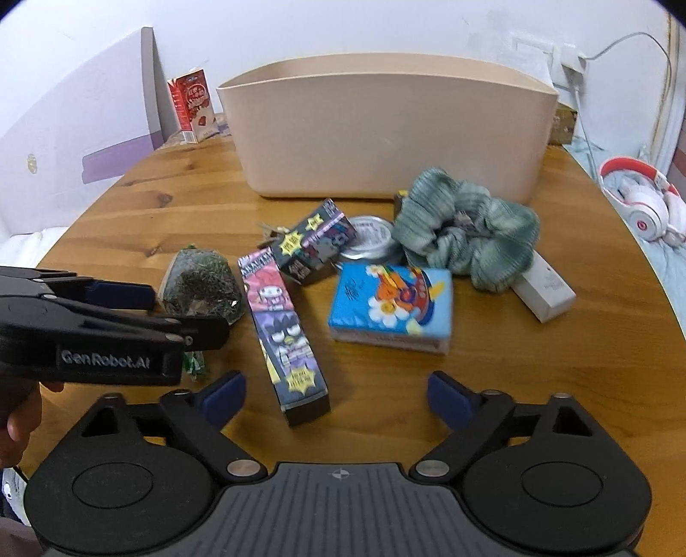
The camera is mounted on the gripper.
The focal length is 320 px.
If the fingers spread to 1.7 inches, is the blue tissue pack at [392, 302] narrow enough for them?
no
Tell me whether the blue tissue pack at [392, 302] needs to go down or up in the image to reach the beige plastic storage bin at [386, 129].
up
